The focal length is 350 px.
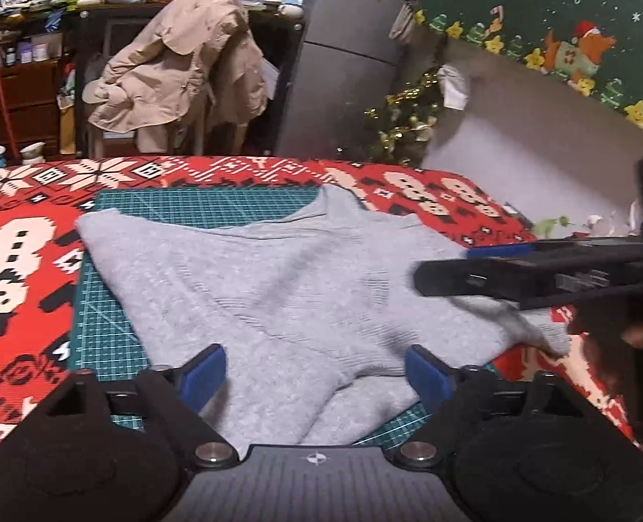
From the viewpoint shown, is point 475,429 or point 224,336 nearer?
point 475,429

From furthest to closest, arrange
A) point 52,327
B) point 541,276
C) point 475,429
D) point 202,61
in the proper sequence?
point 202,61 > point 52,327 > point 541,276 > point 475,429

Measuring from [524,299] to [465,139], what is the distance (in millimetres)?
1361

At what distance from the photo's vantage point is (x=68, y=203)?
0.922 ft

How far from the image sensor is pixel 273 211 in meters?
0.357

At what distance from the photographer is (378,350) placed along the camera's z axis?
0.232 metres

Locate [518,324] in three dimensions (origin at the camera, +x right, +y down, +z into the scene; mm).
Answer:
(186, 59, 289)

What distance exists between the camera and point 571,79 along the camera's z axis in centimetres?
70.4

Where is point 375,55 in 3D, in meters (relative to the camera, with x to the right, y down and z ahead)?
(0.253, -0.969, 1.427)

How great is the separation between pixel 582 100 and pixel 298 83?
1.164 metres

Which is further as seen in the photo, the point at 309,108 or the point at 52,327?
the point at 309,108

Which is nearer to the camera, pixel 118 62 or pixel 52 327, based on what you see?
pixel 52 327

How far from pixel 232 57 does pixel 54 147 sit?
3.521ft

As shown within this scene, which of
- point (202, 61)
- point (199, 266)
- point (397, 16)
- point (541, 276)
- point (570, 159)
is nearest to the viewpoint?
point (541, 276)

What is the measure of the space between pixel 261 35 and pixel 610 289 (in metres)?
1.605

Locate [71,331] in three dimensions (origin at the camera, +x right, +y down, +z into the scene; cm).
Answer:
(-16.2, 4.4, 18.0)

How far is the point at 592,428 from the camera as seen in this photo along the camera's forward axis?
0.054 metres

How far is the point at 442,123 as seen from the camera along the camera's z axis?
1.411 m

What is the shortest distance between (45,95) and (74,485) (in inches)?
69.81

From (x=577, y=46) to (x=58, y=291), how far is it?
3.983 feet

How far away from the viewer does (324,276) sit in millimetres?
272

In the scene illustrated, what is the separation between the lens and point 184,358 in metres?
0.185

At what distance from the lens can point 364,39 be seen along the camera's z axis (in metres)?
1.359
